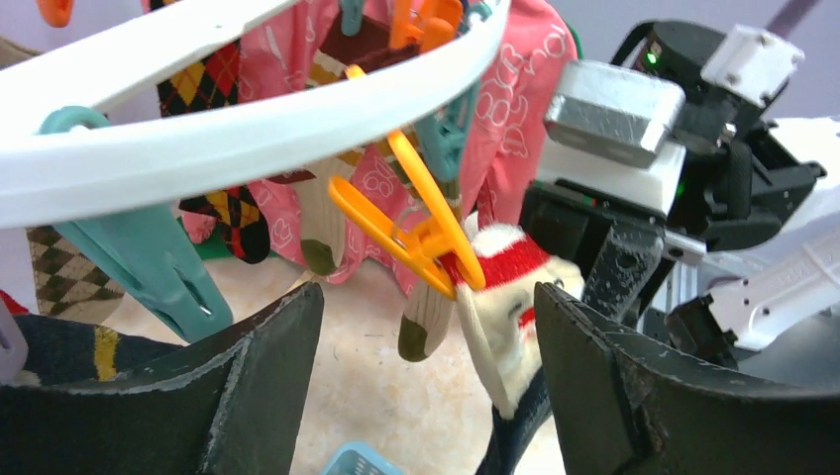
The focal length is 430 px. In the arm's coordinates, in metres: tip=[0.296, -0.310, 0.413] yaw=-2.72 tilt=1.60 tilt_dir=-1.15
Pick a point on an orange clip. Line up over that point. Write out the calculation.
Orange clip: pixel (418, 244)
Going straight down, the gripper lands at: (427, 293)
Gap right in the picture ≈ -0.005 m
Gap up in the picture ≈ 0.002 m
Picture right, in the arm's axes = (cos(yaw), sin(yaw)) = (cos(-2.72), sin(-2.72)) = (-0.912, -0.409)
Picture up, in the arm's axes = (-sin(yaw), cos(yaw)) = (0.409, -0.912)
Move = gap right × picture right + gap up × picture up = -0.005 × (-0.912, -0.409) + 0.002 × (0.409, -0.912) = (0.005, 0.000) m
New position = tip + move = (0.296, -0.310) + (0.005, 0.000) = (0.301, -0.310) m
Distance to move = √(0.005² + 0.000²) = 0.005 m
Lined up to begin with (within 0.02 m)? 0.005 < 0.02, so yes
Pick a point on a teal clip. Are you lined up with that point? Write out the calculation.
Teal clip: pixel (135, 242)
Going straight down, the gripper lands at: (427, 293)
Gap right in the picture ≈ -0.073 m
Gap up in the picture ≈ -0.020 m, ignoring height (the point only appears above the landing spot because of the viewpoint)
Picture right, in the arm's axes = (cos(yaw), sin(yaw)) = (cos(-2.72), sin(-2.72)) = (-0.912, -0.409)
Picture up, in the arm's axes = (-sin(yaw), cos(yaw)) = (0.409, -0.912)
Move = gap right × picture right + gap up × picture up = -0.073 × (-0.912, -0.409) + (-0.020) × (0.409, -0.912) = (0.058, 0.048) m
New position = tip + move = (0.296, -0.310) + (0.058, 0.048) = (0.354, -0.262) m
Distance to move = √(0.058² + 0.048²) = 0.075 m
Lined up (within 0.02 m)? 0.075 ≥ 0.02, so no
